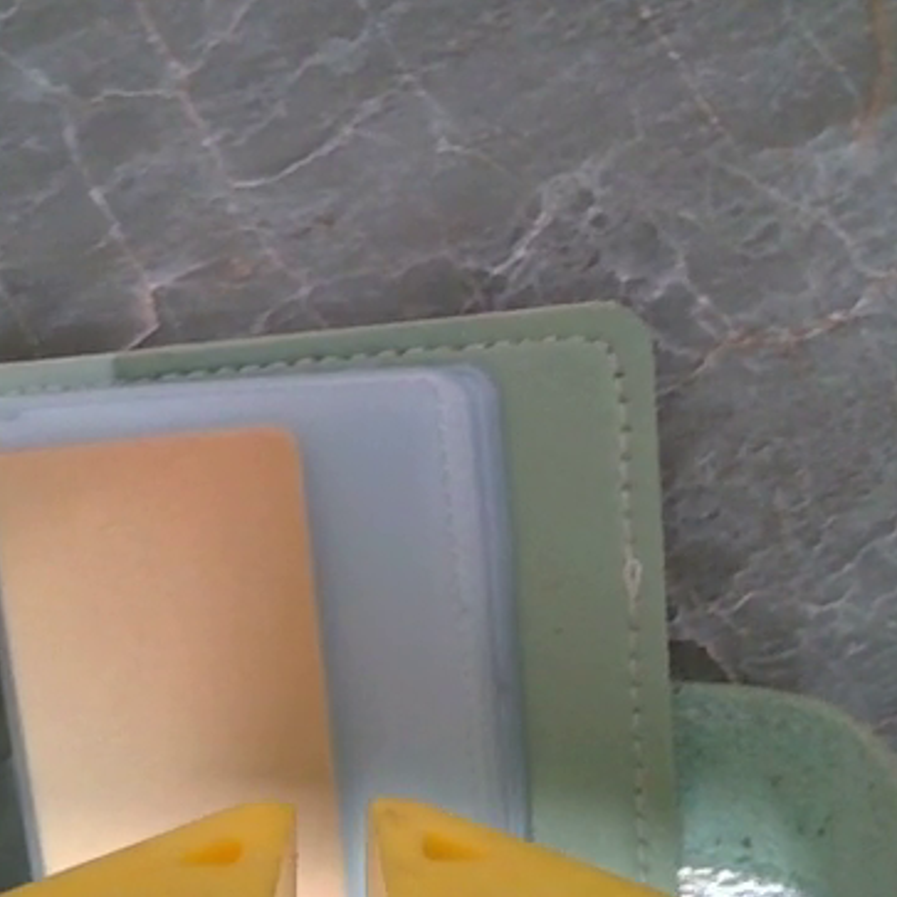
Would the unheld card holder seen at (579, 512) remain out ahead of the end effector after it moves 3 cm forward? No
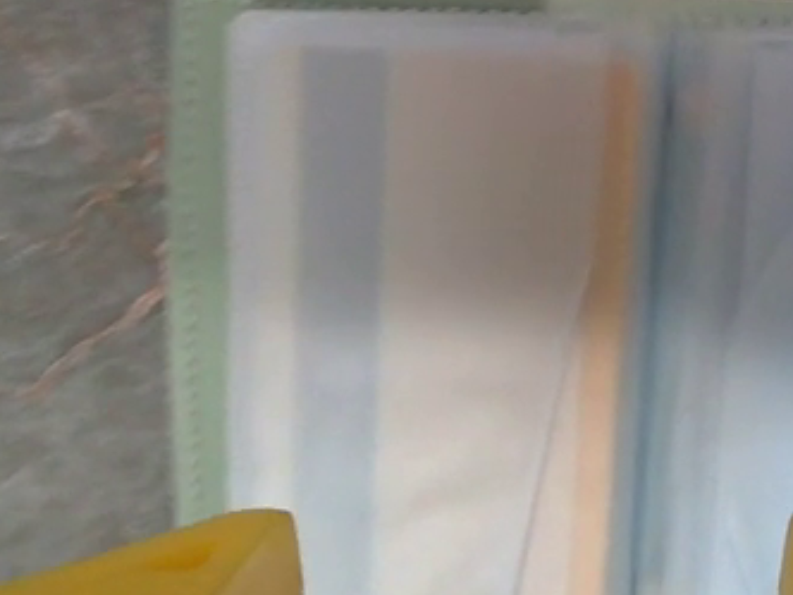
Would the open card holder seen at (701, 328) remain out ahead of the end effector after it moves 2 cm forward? Yes
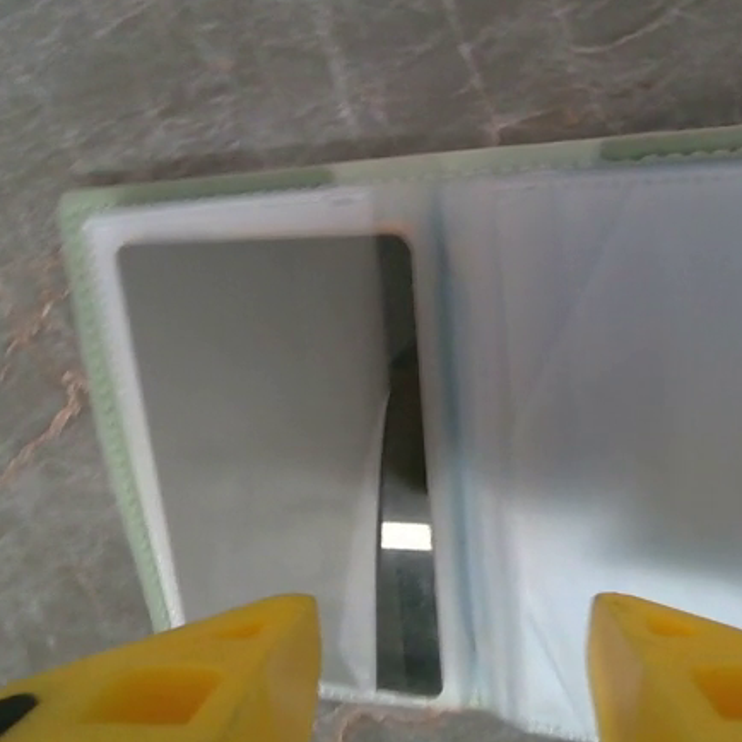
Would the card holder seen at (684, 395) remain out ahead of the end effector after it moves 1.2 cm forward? Yes
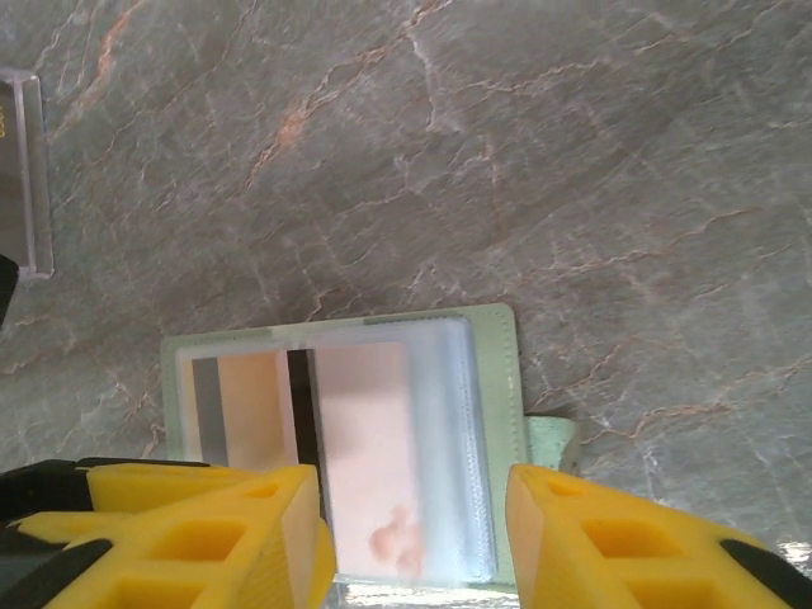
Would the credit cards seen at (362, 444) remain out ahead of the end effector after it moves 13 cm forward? No
